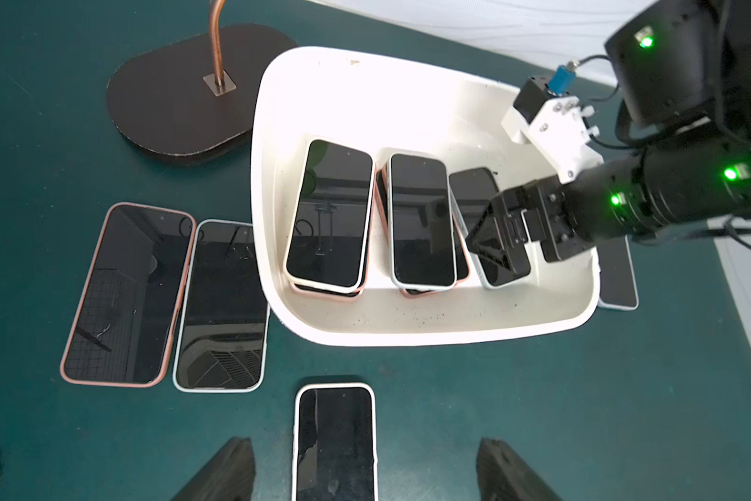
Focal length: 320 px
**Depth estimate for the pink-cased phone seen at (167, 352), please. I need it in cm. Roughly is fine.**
Maybe 28 cm.

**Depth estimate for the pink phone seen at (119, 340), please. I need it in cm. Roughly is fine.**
Maybe 27 cm.

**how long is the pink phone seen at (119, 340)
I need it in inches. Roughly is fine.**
Around 6 in long.

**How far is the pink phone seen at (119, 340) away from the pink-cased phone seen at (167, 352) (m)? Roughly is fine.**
My estimate is 0.04 m.

